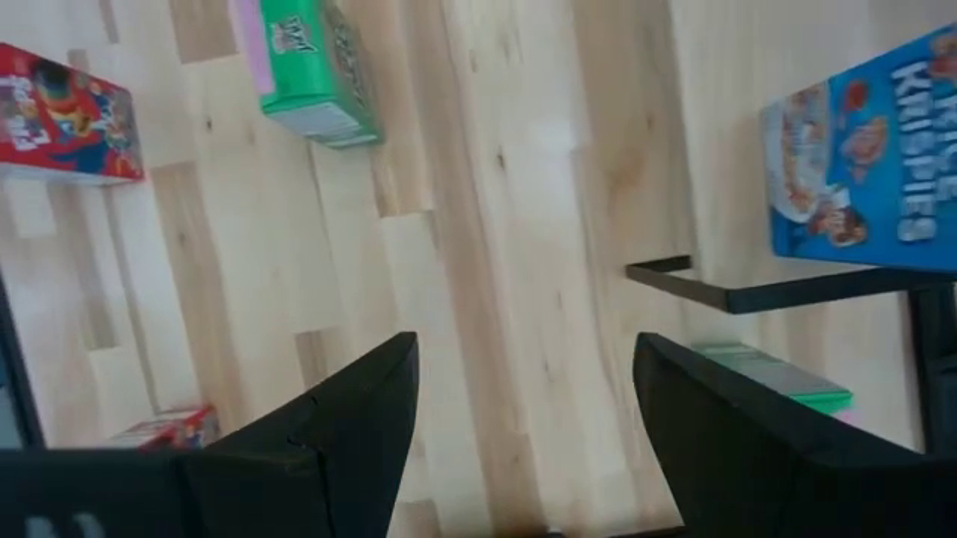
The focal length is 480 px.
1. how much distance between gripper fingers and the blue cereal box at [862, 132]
Around 0.157 meters
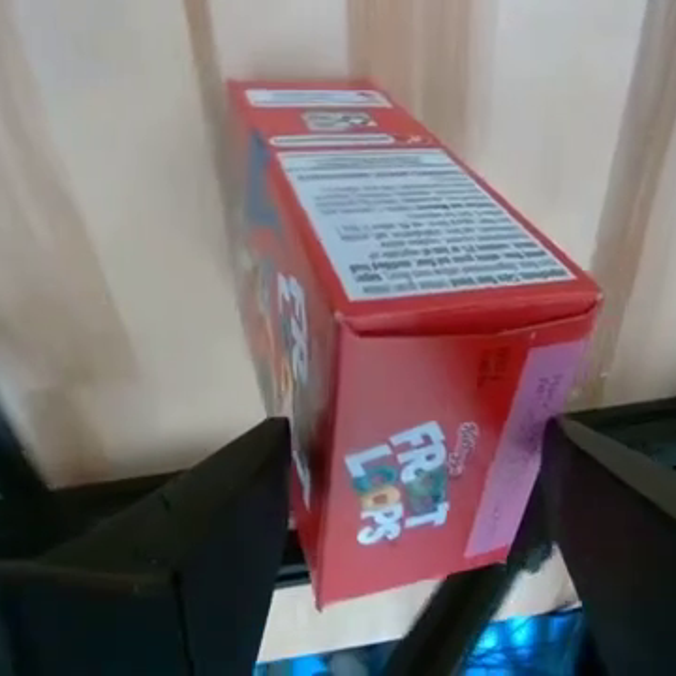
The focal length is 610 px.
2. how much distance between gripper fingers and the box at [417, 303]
Around 0.036 meters
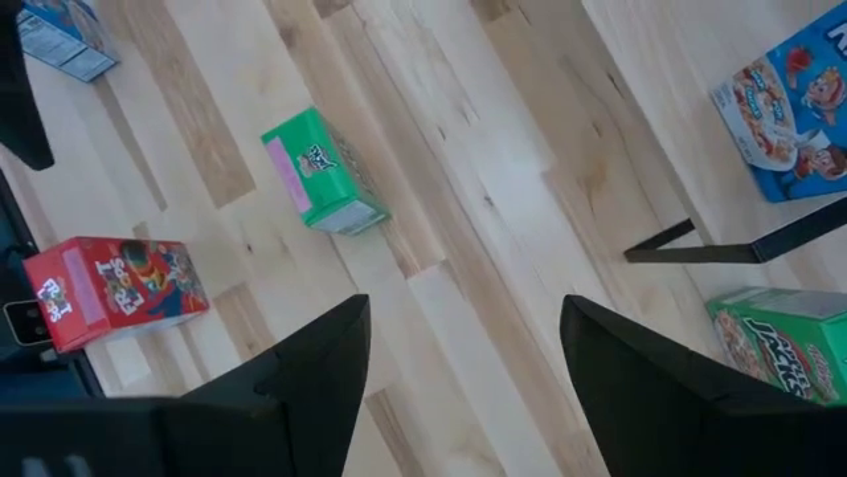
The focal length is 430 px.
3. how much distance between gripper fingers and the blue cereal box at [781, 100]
Around 0.201 meters
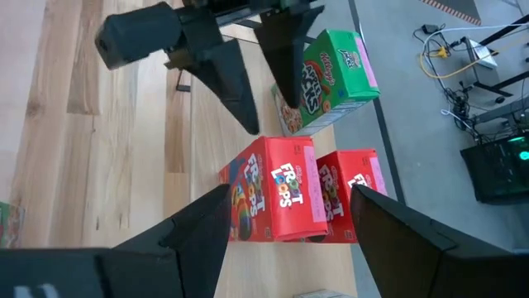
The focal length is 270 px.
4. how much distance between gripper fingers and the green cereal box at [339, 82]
Around 0.172 meters
